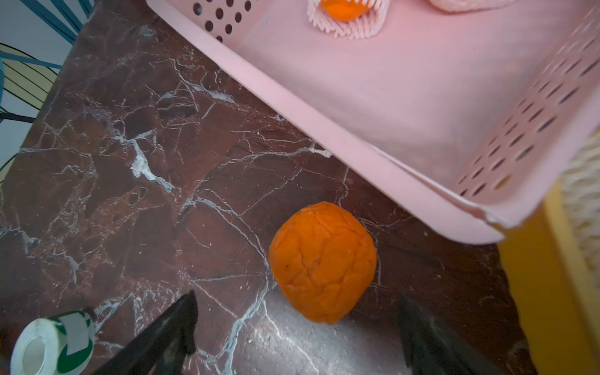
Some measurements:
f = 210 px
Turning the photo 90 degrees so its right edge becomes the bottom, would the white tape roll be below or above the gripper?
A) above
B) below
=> A
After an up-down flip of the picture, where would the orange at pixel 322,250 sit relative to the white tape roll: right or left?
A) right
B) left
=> A
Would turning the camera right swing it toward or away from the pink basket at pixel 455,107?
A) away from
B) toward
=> B
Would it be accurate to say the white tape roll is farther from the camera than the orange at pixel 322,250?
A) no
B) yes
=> B
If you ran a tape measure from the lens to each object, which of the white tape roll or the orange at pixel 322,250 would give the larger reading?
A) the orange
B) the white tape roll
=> B
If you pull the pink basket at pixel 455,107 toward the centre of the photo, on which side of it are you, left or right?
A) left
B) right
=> A
